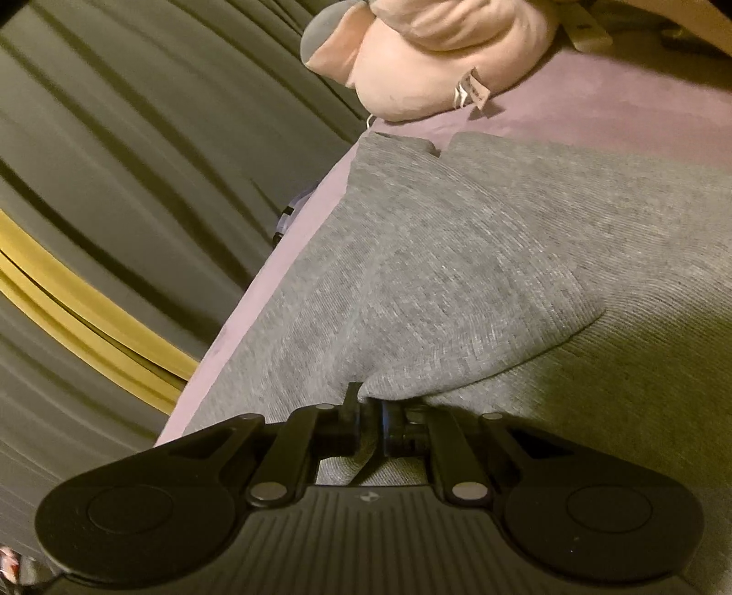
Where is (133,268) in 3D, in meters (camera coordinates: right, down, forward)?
(-0.695, -0.125, 0.817)

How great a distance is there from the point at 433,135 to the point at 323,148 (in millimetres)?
881

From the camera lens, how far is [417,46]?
206mm

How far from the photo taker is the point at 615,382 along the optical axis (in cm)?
8.6

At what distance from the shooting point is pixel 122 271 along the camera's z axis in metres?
0.80

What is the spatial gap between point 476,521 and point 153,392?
113.8cm

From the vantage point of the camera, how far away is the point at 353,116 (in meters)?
1.03

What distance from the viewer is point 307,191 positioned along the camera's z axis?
0.99m

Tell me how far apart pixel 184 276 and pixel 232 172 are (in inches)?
13.51

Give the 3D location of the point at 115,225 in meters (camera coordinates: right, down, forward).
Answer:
(-0.736, -0.247, 0.756)

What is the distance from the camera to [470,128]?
217 mm

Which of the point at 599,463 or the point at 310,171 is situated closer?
the point at 599,463

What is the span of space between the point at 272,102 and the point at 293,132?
0.12m

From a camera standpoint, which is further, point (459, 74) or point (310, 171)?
point (310, 171)

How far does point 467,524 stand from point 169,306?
1056 mm

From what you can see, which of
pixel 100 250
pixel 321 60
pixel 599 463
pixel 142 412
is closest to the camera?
pixel 599 463

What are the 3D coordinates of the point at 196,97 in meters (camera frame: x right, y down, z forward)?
(-0.523, -0.637, 0.771)

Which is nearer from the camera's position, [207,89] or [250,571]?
[250,571]

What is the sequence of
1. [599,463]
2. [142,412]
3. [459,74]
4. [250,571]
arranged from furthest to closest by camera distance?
[142,412] > [459,74] > [599,463] > [250,571]

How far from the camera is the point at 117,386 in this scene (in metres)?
0.84

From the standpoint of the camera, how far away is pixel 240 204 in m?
0.95

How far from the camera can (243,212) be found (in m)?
0.96

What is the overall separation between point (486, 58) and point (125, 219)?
0.98 metres
